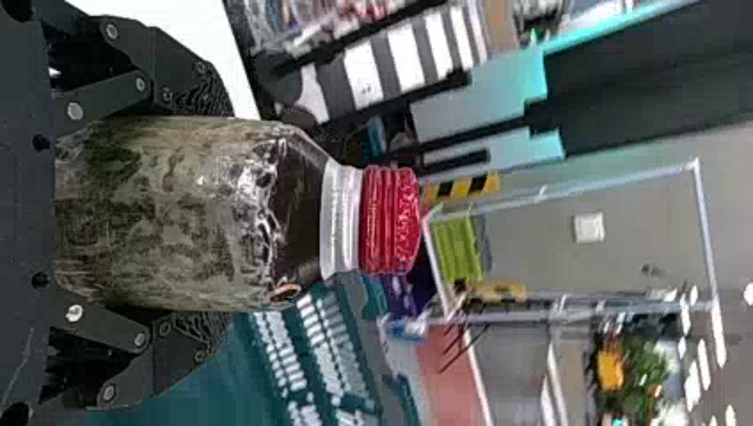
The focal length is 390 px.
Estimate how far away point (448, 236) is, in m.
1.92
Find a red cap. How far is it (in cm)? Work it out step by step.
Location: (391, 217)
Endpoints: (389, 169), (389, 272)
Span in pixels = 272 - 169 = 103 px
Physical span: about 3.9 cm
Distance = focal length * physical span / span in pixels = 390 * 3.9 / 103 = 14.8 cm
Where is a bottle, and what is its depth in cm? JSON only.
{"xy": [215, 217], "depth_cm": 11.9}
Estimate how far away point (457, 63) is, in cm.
454.1
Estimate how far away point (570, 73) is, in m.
1.13
